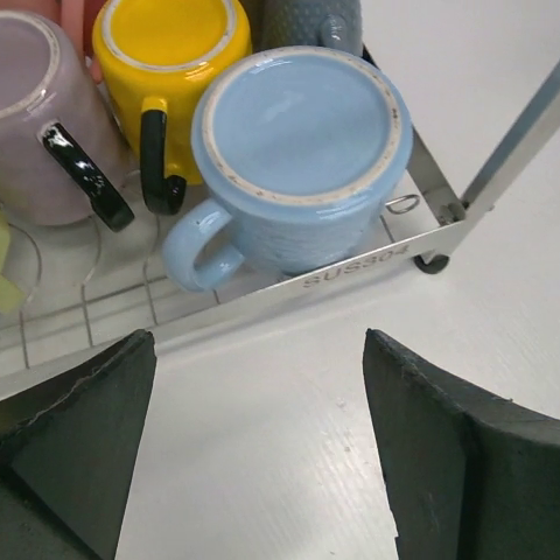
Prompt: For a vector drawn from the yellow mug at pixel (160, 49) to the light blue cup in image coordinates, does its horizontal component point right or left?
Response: Right

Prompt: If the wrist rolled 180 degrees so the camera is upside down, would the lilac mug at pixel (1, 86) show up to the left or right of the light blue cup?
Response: Right

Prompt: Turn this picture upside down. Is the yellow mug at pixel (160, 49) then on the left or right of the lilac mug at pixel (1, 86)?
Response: Left

